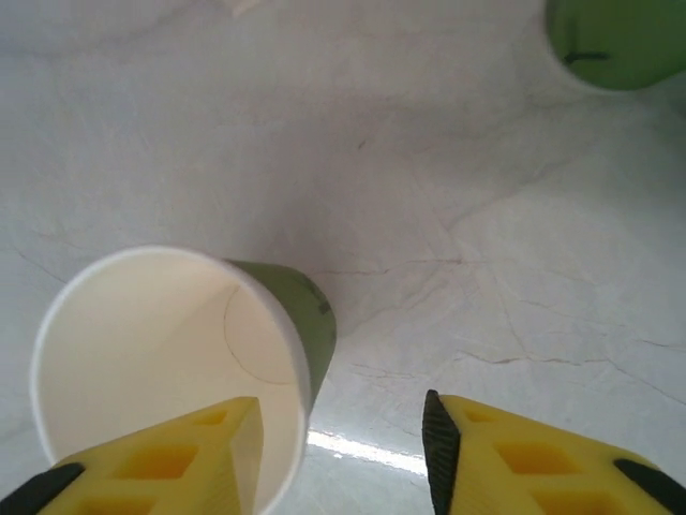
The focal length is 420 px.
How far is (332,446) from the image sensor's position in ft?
0.738

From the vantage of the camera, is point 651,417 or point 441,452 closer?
point 441,452

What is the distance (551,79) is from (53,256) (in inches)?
11.42

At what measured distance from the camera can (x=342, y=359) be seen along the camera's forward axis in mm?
222

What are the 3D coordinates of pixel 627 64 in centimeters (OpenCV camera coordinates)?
(11.4, -7.6, 16.4)

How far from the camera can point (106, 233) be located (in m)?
0.244

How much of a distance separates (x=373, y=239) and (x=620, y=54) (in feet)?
0.414

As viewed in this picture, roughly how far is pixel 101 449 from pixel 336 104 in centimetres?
18.7

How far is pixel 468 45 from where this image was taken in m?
0.202

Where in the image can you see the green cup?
(160, 343)

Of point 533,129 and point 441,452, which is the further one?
point 533,129

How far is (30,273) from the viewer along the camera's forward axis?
0.255 meters

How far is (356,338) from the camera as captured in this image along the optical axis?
220 millimetres

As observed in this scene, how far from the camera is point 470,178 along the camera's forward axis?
20.5 centimetres

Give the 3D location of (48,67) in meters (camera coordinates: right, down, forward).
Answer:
(-0.171, -0.113, 0.246)

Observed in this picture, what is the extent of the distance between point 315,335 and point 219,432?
3.22 inches

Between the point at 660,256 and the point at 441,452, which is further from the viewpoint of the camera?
the point at 660,256

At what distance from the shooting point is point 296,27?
0.714 ft
